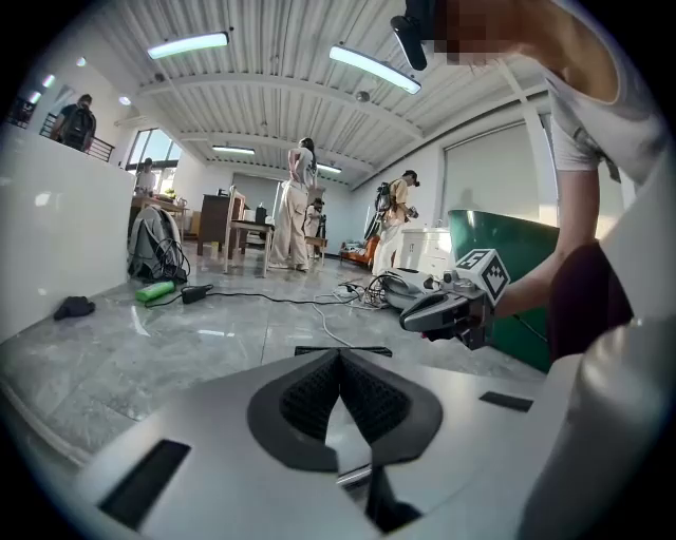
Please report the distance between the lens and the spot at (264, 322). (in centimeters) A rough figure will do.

Approximately 55 cm.

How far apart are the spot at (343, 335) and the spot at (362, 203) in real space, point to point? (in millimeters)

Approximately 4887 mm.

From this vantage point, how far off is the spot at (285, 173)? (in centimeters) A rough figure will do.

Approximately 443 cm.

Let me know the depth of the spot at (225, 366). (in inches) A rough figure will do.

Approximately 12 in.

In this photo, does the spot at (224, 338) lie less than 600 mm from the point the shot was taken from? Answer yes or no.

Yes.

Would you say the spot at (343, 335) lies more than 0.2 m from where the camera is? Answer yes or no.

Yes.

